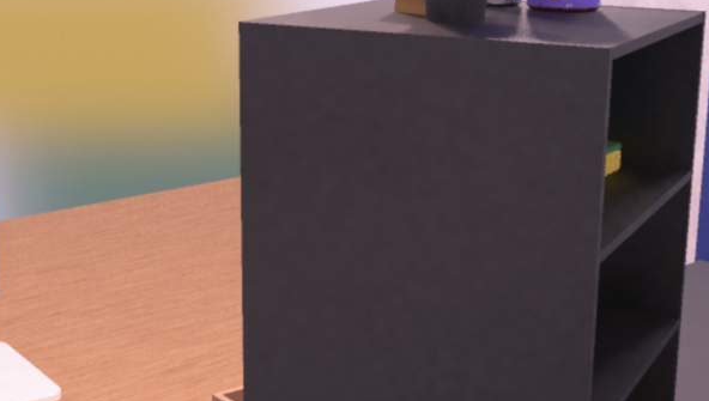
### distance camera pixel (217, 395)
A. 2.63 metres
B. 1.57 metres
B.

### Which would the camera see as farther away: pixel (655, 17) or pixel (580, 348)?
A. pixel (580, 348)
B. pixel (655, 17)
B.

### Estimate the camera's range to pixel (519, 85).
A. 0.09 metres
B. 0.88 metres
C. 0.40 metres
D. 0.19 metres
B.

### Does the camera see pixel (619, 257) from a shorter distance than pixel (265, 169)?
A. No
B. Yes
A.

